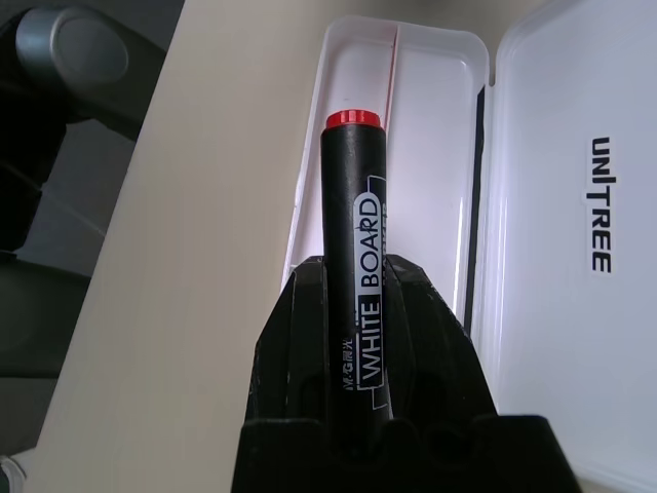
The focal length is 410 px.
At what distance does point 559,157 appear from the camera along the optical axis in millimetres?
169

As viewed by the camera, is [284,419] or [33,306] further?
[33,306]

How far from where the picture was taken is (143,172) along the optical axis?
20.1 centimetres

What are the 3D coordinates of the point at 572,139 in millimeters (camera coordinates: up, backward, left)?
(44, -166, -104)

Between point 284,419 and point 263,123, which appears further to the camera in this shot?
point 263,123

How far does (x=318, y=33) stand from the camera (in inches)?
8.71

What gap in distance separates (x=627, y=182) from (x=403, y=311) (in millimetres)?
111

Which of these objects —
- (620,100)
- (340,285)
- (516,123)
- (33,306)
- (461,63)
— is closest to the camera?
(340,285)

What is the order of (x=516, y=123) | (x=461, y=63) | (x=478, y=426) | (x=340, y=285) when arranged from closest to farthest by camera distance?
1. (x=478, y=426)
2. (x=340, y=285)
3. (x=516, y=123)
4. (x=461, y=63)

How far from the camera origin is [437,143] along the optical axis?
0.677ft

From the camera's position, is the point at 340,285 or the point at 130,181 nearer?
the point at 340,285

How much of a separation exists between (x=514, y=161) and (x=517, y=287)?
0.193ft

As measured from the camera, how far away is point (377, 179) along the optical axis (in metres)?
0.112

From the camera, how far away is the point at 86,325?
0.185 m

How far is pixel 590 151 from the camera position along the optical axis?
15.9 cm

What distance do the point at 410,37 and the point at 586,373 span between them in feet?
0.601

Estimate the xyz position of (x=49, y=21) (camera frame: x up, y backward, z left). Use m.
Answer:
(0.185, -0.331, 0.225)

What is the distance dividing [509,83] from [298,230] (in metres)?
0.127

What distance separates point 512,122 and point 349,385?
153mm

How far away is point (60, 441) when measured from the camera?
0.175 metres

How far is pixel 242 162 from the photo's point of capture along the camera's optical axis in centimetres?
20.4

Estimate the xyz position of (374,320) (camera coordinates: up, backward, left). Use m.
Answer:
(-0.020, -0.109, -0.014)

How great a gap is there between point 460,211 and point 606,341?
8.4 cm
